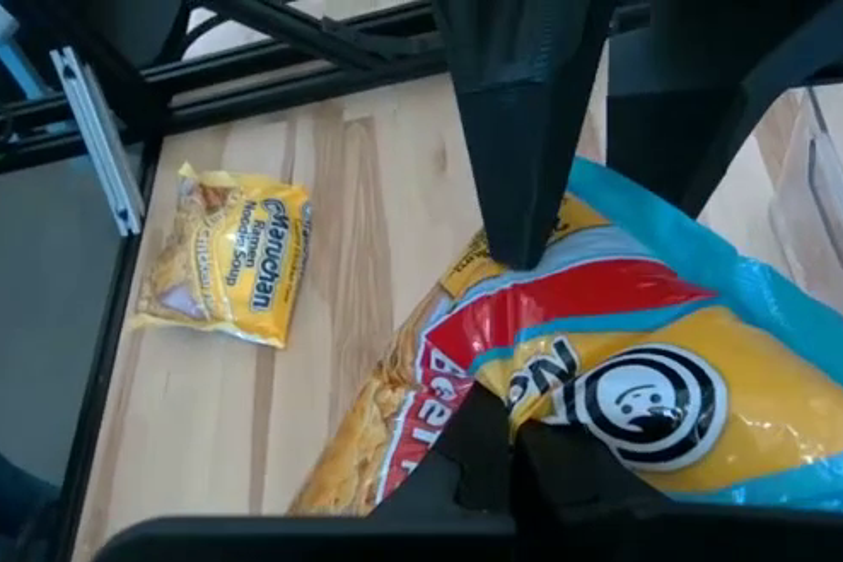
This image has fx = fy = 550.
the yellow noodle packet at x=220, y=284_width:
10.4 centimeters
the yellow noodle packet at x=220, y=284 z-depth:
39.2 centimeters
